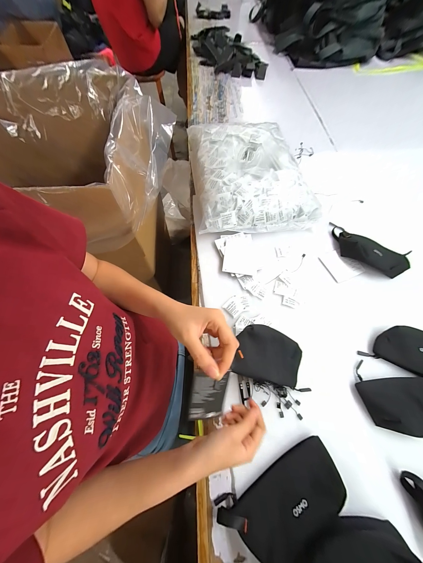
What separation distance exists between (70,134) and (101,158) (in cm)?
10.2

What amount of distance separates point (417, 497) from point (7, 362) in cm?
64.3

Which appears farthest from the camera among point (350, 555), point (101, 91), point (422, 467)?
point (101, 91)

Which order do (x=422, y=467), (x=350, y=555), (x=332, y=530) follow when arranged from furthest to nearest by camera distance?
(x=422, y=467)
(x=332, y=530)
(x=350, y=555)

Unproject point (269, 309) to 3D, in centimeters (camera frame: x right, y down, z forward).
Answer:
(14.4, 7.0, 46.7)

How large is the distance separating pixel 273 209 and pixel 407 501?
649 mm

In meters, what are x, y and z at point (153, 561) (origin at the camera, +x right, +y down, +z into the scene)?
(-0.145, 0.700, 0.468)

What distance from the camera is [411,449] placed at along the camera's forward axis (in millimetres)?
362

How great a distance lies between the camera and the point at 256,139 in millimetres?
590

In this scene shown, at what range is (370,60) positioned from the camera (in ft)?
4.299

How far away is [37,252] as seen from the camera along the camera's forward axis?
18.9 cm

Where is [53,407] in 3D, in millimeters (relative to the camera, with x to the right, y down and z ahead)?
(-148, 118, 175)

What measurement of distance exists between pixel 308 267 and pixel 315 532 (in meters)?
0.494

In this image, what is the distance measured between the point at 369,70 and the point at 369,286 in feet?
6.230

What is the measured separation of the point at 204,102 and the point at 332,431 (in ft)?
4.299

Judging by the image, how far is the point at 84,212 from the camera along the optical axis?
1.284 ft

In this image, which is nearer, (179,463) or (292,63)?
(179,463)

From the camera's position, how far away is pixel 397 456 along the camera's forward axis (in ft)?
1.185

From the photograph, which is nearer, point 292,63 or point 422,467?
point 422,467

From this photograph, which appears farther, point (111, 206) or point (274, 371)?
point (111, 206)

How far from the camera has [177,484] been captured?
251 mm

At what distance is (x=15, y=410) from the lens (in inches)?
6.12

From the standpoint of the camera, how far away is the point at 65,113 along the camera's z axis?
1.893 feet
